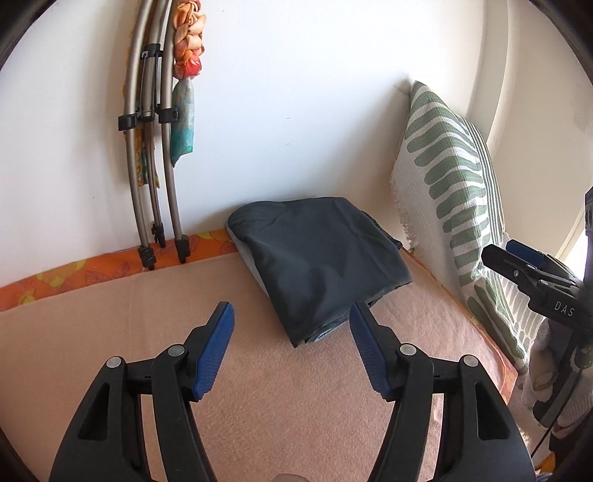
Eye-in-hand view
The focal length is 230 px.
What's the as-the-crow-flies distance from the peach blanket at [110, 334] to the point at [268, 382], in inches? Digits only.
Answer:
8.8
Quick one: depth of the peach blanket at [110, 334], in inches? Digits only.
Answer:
8.7
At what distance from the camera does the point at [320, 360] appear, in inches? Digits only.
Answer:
10.7
